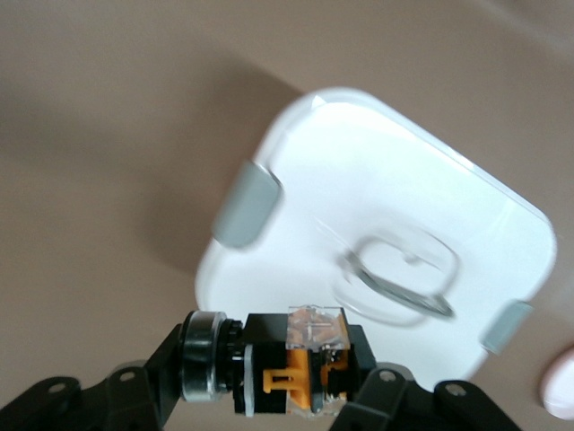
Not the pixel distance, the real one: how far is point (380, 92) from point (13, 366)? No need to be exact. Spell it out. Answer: twenty-two inches
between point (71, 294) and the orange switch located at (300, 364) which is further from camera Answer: point (71, 294)
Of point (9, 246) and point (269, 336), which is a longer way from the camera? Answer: point (9, 246)
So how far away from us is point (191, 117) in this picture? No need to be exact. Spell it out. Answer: fifteen inches
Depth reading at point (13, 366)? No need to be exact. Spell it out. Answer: seventeen inches
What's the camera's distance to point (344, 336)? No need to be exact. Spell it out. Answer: five inches
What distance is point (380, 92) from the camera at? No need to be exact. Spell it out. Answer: sixteen inches
